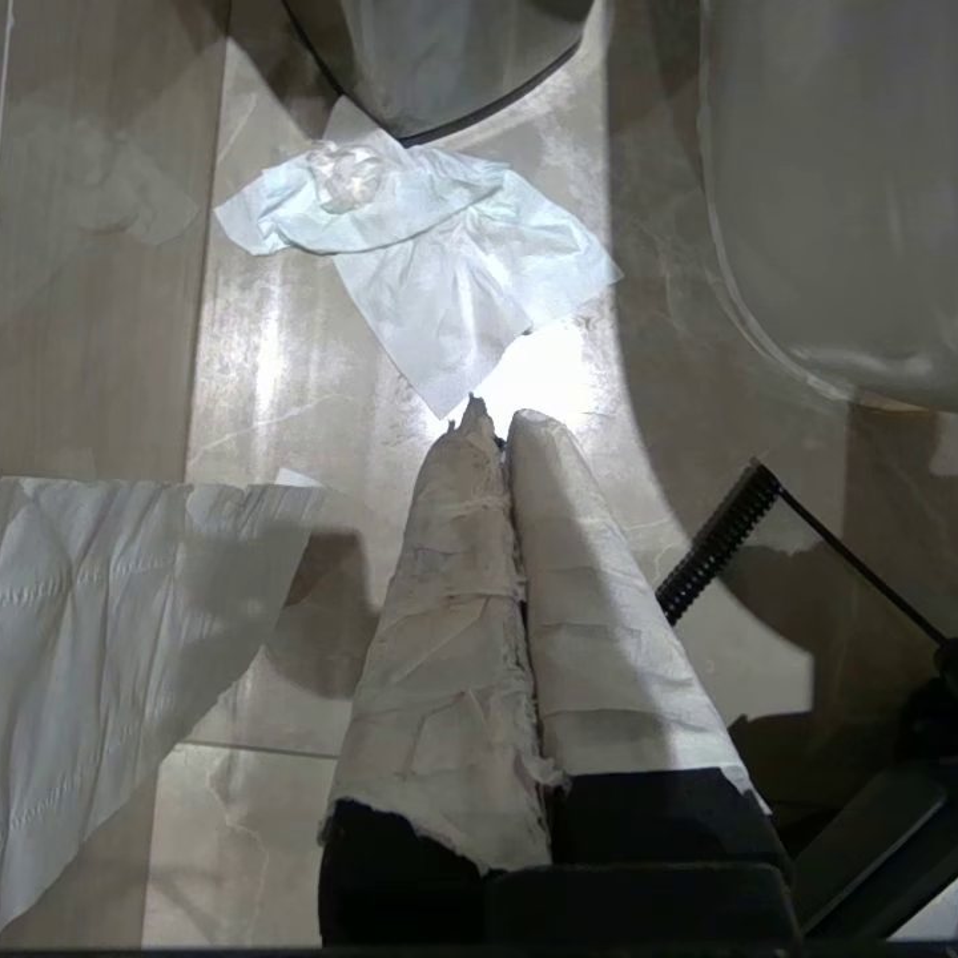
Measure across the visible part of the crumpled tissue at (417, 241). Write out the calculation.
Real size ~ 19.8 cm
Edge pixels: (311, 151), (526, 333)
Apparent size = sqrt((526 - 311)**2 + (333 - 151)**2) = 282 px
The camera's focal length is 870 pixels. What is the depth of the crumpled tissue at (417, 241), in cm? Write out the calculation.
Depth = focal length * real size / apparent size = 870 * 19.8 / 282 = 61.1 cm
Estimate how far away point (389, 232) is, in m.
0.610
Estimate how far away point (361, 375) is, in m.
0.623
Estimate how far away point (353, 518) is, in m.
0.628
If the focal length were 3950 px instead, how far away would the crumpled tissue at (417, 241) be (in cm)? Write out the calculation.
Depth = focal length * real size / apparent size = 3950 * 19.8 / 282 = 277.3 cm
